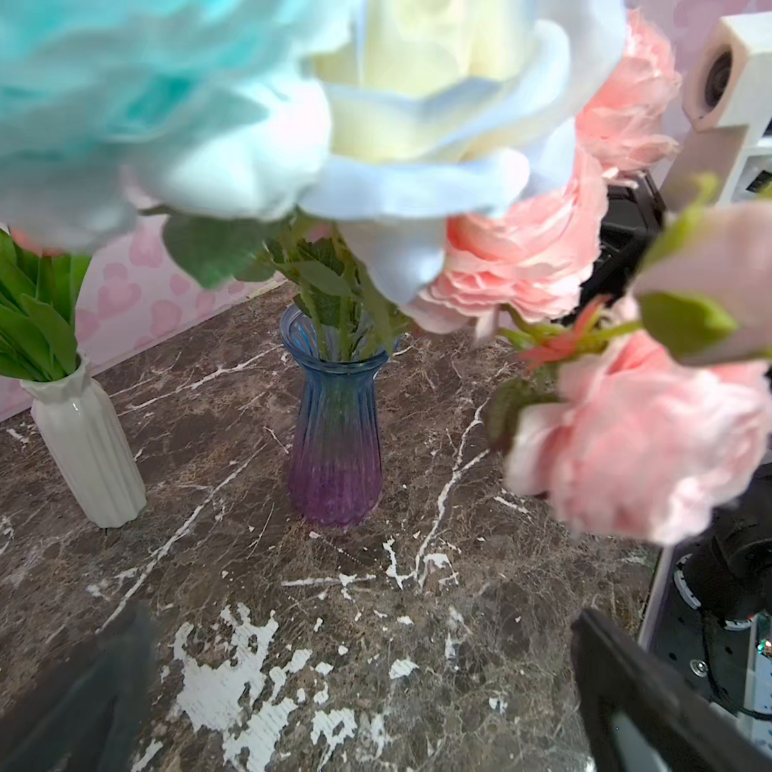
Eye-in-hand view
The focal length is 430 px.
The approach depth from the fingertips to the purple vase near x=338, y=457 is about 275 mm.
Only counting the approach direction, the white vase near x=71, y=408 is forward of the fingertip plane by 252 mm.
To be in line with the white vase near x=71, y=408, the fingertips should slide 241 mm left.
